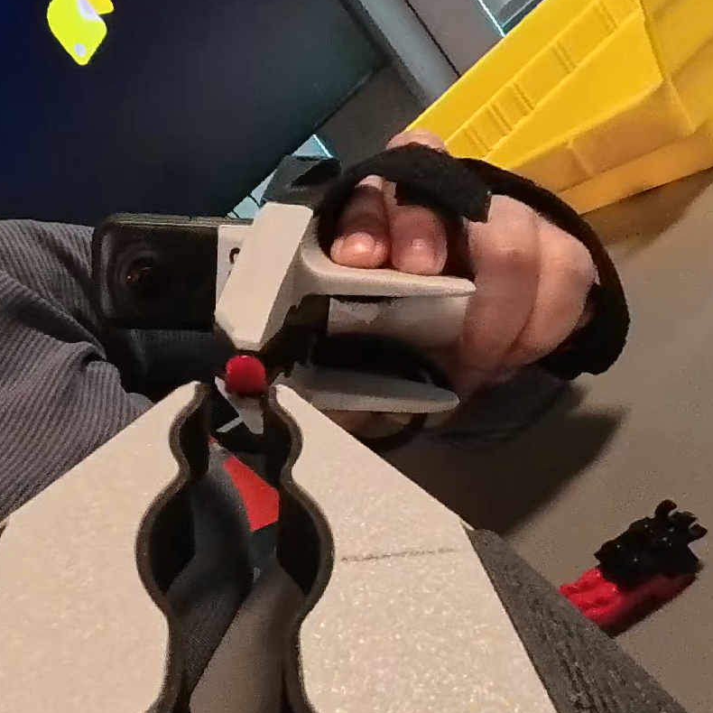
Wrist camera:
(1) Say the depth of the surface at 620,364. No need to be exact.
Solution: I'd estimate 11 inches.
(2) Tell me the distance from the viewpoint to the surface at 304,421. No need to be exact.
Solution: Somewhere near 5 inches.
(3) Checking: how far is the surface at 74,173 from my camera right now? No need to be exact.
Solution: It's roughly 71 inches from the lens.
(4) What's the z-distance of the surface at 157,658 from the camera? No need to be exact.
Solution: The depth is 3 inches.
